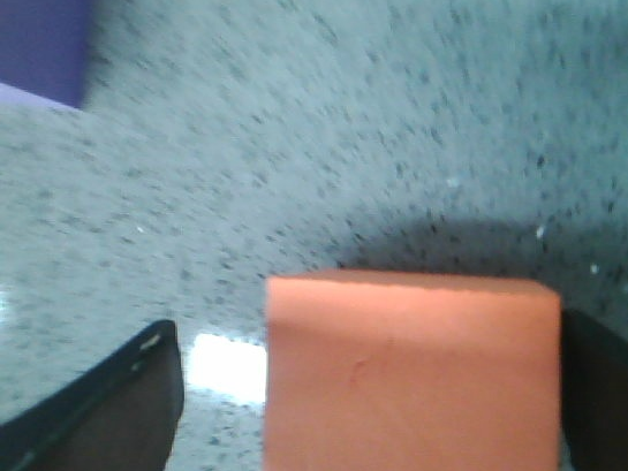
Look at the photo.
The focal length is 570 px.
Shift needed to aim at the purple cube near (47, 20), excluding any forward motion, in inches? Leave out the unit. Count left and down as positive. [3.9, -2.4]
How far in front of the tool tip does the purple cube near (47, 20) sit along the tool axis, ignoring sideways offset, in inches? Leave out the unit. 3.3
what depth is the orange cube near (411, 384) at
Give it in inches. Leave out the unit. 4.4
